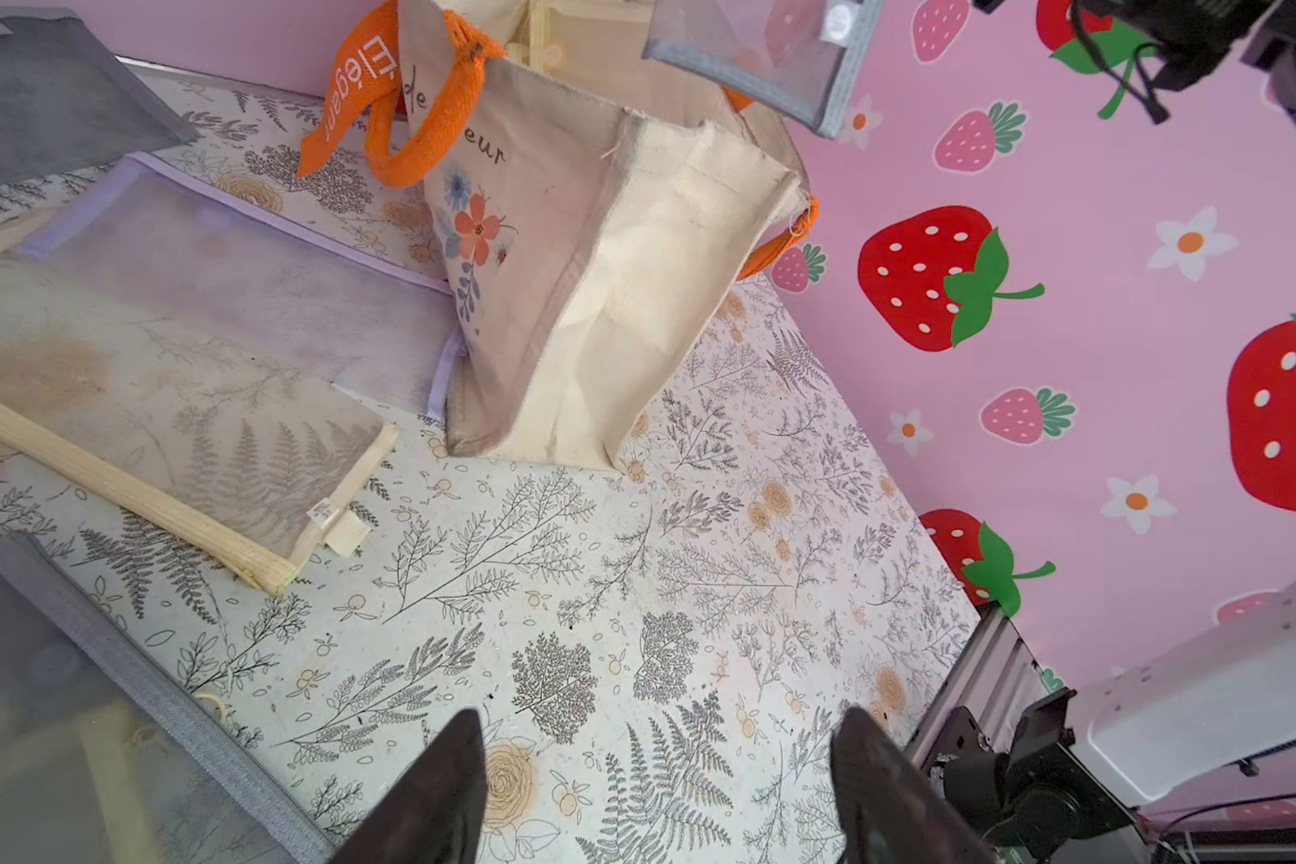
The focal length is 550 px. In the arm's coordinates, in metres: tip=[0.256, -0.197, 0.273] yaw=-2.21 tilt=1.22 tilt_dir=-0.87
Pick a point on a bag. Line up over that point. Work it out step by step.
Bag: at (582, 293)
Where the gripper would land: (385, 838)
Gap right in the picture ≈ 0.009 m
Gap up in the picture ≈ 0.232 m
Picture right, in the arm's axes = (cos(yaw), sin(yaw)) = (cos(-2.21), sin(-2.21)) = (-0.597, -0.803)
Picture up, in the arm's axes = (-sin(yaw), cos(yaw)) = (0.803, -0.597)
Move = gap right × picture right + gap up × picture up = 0.009 × (-0.597, -0.803) + 0.232 × (0.803, -0.597) = (0.181, -0.146) m
New position = tip + move = (0.256, -0.197) + (0.181, -0.146) = (0.437, -0.343) m
Distance to move = √(0.181² + (-0.146)²) = 0.233 m
Lined up already (within 0.02 m)? 0.233 ≥ 0.02, so no
